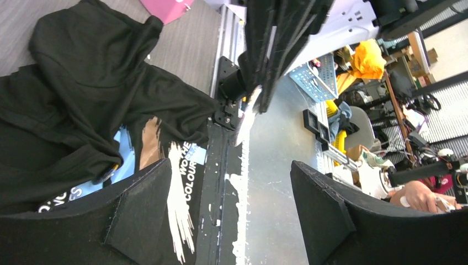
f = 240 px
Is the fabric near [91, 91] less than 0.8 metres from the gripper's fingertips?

yes

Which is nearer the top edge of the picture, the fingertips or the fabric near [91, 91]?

the fabric near [91, 91]

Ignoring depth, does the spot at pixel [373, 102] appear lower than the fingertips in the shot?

no

